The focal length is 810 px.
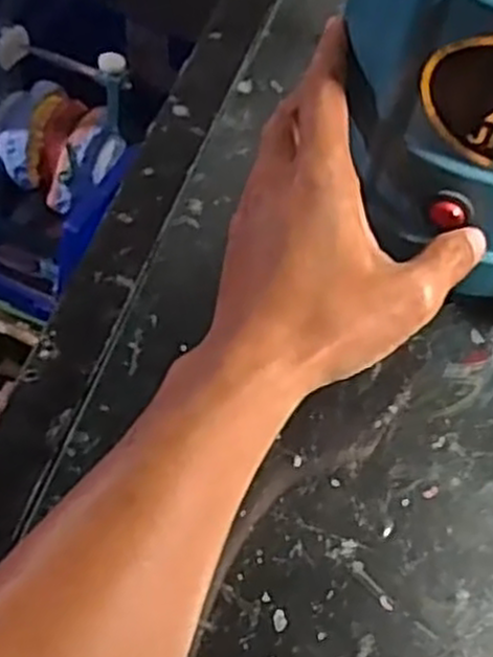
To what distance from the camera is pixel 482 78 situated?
1.155 ft

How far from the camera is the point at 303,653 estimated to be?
30.8 cm

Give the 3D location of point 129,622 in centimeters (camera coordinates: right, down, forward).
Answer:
(-3.9, 9.7, 25.6)

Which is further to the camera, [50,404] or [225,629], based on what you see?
[50,404]

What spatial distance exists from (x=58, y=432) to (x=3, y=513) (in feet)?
0.137

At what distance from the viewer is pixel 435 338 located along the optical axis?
396 millimetres

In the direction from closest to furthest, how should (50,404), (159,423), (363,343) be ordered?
(159,423) → (363,343) → (50,404)

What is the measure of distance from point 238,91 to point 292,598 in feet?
0.966

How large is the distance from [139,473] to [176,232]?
17.8cm

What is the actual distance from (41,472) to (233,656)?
0.114m

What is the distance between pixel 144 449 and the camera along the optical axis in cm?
28.5

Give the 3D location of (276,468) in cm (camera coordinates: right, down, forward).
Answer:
(1.3, 6.3, 35.5)

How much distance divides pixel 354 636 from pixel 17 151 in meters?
0.388

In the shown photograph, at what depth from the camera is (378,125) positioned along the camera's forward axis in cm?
36.6

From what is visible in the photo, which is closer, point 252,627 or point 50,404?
point 252,627

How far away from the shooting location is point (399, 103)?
352 mm

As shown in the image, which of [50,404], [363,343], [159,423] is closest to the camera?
[159,423]

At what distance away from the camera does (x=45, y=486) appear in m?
0.340

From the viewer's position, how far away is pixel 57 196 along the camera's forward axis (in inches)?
22.21

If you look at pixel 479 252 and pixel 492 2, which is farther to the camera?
pixel 479 252

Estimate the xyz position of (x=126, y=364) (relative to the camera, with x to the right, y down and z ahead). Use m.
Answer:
(-0.056, 0.018, 0.378)

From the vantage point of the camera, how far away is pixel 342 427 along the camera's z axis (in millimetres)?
368

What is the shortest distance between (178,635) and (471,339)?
21.2cm
